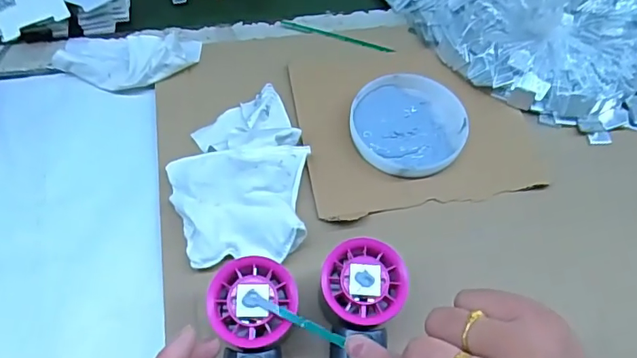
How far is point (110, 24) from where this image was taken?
19.65 inches

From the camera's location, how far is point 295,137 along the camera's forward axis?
16.53 inches

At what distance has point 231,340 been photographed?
307 mm

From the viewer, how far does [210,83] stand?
0.465 metres

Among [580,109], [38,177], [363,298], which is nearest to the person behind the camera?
[363,298]

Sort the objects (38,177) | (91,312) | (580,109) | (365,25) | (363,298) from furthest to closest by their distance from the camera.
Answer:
1. (365,25)
2. (580,109)
3. (38,177)
4. (91,312)
5. (363,298)

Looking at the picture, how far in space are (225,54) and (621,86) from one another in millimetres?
371

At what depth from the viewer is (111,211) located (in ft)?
1.321

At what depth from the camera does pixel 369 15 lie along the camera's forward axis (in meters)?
0.530

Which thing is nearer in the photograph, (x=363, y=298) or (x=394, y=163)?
(x=363, y=298)

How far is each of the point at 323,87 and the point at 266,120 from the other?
66mm

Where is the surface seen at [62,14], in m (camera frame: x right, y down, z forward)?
(-0.239, -0.153, 0.464)

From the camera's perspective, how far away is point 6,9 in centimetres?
47.2

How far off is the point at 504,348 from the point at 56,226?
33.7cm

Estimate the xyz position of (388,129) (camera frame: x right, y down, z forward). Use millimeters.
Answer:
(62, -44, 441)

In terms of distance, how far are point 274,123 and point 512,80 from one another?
222 millimetres

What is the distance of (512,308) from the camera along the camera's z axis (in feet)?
0.824

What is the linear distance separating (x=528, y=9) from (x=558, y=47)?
0.047m

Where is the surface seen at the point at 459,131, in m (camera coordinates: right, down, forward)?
(0.124, -0.042, 0.440)

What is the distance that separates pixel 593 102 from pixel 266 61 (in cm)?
30.3

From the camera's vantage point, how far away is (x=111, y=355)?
34.8 centimetres

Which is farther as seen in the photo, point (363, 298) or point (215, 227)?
point (215, 227)
